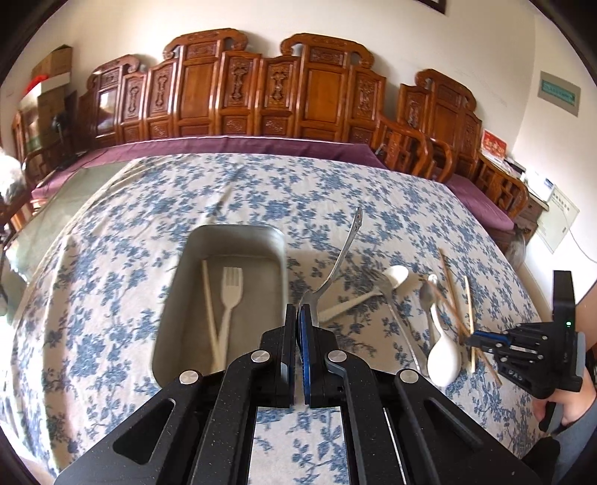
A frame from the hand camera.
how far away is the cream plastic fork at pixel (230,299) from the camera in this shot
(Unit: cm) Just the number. 26.2
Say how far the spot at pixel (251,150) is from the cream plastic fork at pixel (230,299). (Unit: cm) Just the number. 82.9
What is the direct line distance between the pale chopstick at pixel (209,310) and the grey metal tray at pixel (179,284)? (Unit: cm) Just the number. 4.7
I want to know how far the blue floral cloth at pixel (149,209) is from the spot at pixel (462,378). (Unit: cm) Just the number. 58.7
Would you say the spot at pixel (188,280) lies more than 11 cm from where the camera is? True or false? true
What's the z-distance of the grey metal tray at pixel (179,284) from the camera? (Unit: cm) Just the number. 22.6
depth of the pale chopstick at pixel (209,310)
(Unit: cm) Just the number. 24.8
